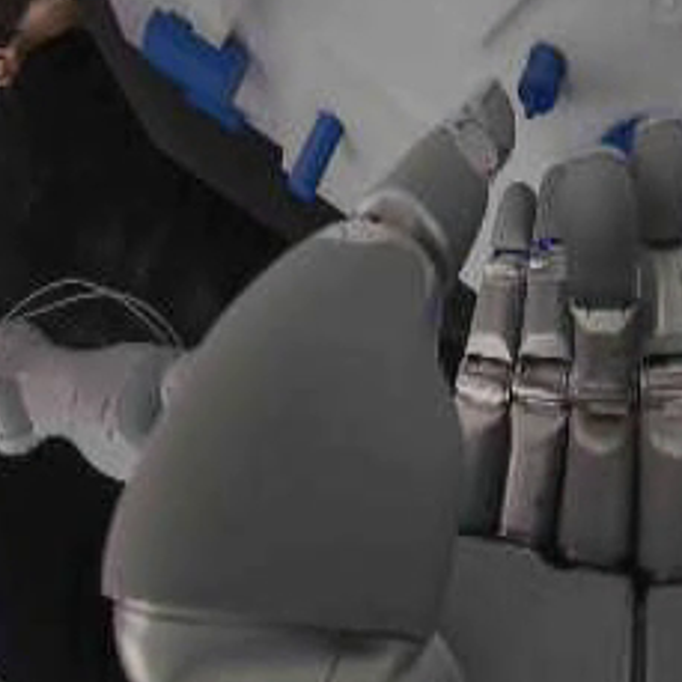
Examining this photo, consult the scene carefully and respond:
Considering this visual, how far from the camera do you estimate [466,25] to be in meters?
0.11

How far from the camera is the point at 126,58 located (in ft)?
1.19

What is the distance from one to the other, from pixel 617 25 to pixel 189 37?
0.706 feet

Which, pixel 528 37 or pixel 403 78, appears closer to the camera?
pixel 528 37

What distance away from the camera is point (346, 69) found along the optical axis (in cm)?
17.3

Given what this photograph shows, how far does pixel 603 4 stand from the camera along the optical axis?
3.19 inches

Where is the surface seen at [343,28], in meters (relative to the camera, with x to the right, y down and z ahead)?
(-0.002, -0.106, 0.154)

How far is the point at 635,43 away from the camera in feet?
0.27

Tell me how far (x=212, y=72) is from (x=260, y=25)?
40mm

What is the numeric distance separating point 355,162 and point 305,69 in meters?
0.06

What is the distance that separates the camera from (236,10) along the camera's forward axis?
171 mm

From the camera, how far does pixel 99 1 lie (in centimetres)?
27.8

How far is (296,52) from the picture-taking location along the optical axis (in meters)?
0.19

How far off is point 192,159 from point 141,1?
1.210 feet

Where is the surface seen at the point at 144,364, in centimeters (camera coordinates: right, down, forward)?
(-19.4, 2.1, 38.2)

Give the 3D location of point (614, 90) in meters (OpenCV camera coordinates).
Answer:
(0.088, -0.066, 0.102)

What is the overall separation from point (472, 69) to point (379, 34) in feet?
0.13

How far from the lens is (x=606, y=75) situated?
10.0cm

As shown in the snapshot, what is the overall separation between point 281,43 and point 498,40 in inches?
4.76
